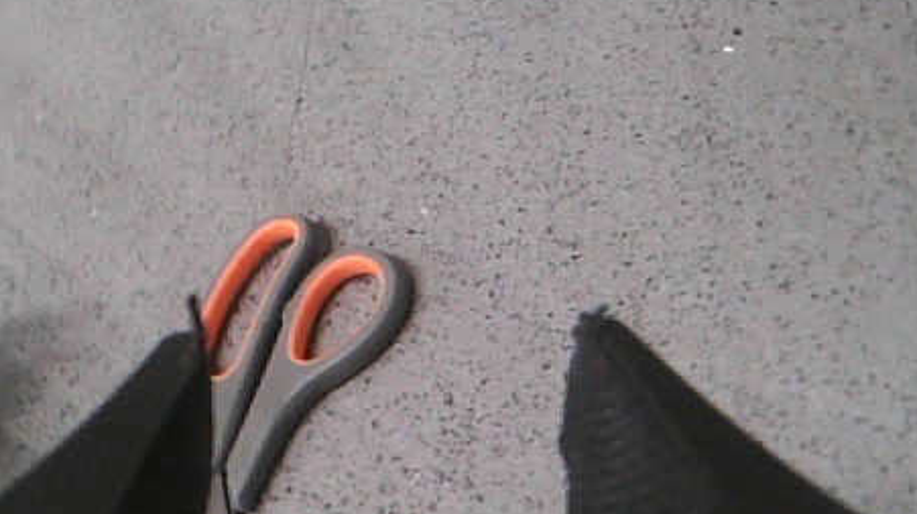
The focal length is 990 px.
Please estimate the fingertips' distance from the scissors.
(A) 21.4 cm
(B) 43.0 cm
(A) 21.4 cm
